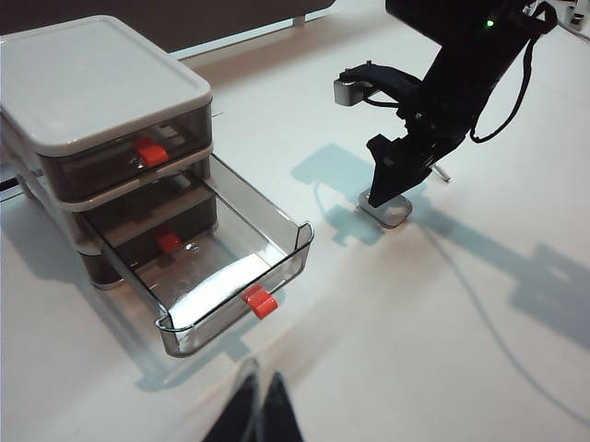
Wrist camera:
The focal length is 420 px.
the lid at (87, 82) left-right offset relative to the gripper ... left by 15 centimeters
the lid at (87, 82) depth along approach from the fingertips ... 26 centimeters
